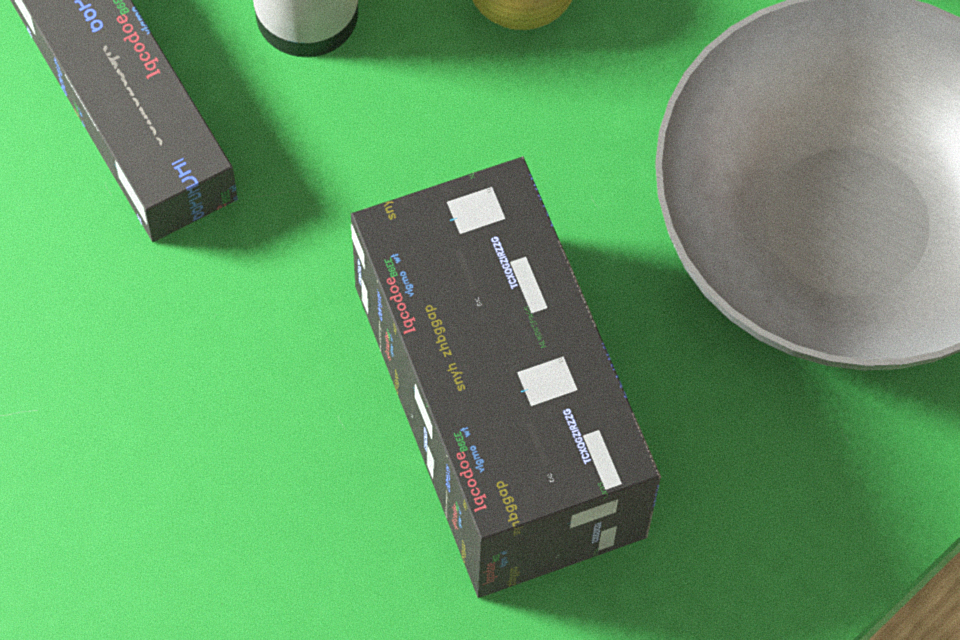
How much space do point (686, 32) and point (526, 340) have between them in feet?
0.776

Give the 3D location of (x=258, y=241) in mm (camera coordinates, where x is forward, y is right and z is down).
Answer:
(1341, -107, -38)

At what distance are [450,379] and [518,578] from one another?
4.16 inches

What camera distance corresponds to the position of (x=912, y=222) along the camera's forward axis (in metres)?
1.346

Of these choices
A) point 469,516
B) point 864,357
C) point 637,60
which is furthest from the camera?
point 637,60

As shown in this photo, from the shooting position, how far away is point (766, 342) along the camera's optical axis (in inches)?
50.08

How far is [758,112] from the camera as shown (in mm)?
1356

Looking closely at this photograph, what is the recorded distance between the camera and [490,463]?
3.962 feet

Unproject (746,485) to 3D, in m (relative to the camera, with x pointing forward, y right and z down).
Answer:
(1.295, 0.125, 0.077)

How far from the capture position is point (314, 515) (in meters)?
1.286

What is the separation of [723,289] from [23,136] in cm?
35.2

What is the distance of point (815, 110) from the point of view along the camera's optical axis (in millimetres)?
1363

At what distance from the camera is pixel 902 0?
4.374 ft

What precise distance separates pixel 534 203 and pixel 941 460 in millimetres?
230

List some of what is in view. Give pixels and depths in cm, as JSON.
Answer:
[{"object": "box", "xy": [503, 376], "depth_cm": 122.4}]

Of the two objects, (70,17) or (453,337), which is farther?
(70,17)

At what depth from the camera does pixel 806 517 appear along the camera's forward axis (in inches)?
50.76

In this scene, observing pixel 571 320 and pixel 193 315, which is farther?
pixel 193 315
